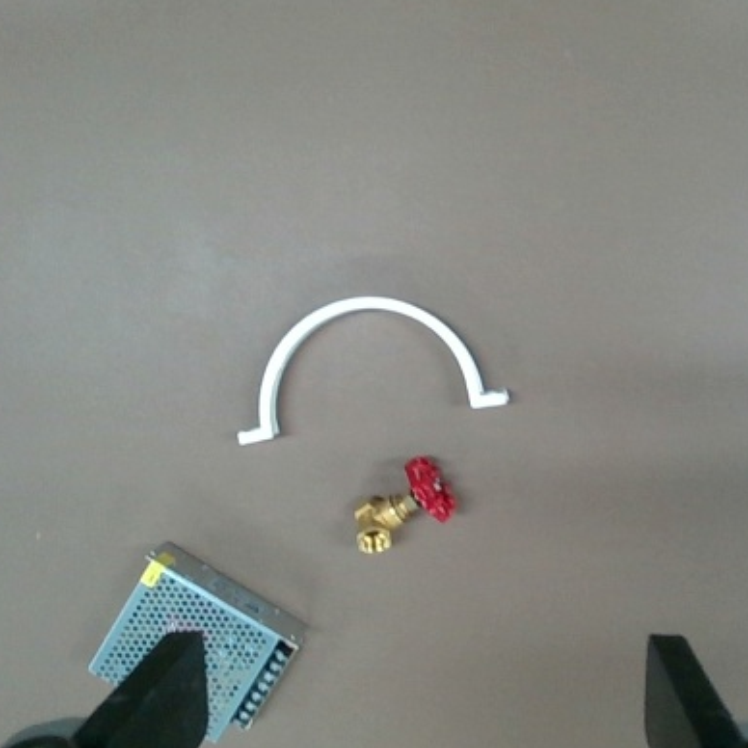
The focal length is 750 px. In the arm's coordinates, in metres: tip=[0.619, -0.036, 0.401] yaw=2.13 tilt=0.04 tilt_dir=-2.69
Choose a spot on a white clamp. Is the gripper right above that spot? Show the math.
White clamp: at (480, 396)
Where the gripper would land: (458, 448)
Offset right in the picture ≈ 0.018 m
Offset up in the picture ≈ 0.040 m
Picture right, in the arm's axes = (cos(yaw), sin(yaw)) = (cos(2.13), sin(2.13)) = (-0.531, 0.848)
Picture up, in the arm's axes = (-sin(yaw), cos(yaw)) = (-0.848, -0.531)
Move = offset right × picture right + offset up × picture up = 0.018 × (-0.531, 0.848) + 0.040 × (-0.848, -0.531) = (-0.043, -0.006) m
Goal = tip + move = (0.619, -0.036) + (-0.043, -0.006) = (0.576, -0.042) m
Distance to move = √((-0.043)² + (-0.006)²) = 0.043 m
Lined up (within 0.02 m)? 0.043 ≥ 0.02, so no
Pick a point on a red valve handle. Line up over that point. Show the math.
Red valve handle: at (434, 496)
Where the gripper would land: (458, 448)
Offset right in the picture ≈ -0.016 m
Offset up in the picture ≈ -0.030 m
Picture right, in the arm's axes = (cos(yaw), sin(yaw)) = (cos(2.13), sin(2.13)) = (-0.531, 0.848)
Picture up, in the arm's axes = (-sin(yaw), cos(yaw)) = (-0.848, -0.531)
Move = offset right × picture right + offset up × picture up = -0.016 × (-0.531, 0.848) + (-0.030) × (-0.848, -0.531) = (0.034, 0.002) m
Goal = tip + move = (0.619, -0.036) + (0.034, 0.002) = (0.653, -0.034) m
Distance to move = √(0.034² + 0.002²) = 0.034 m
Lined up before moving (within 0.02 m)? 0.034 ≥ 0.02, so no
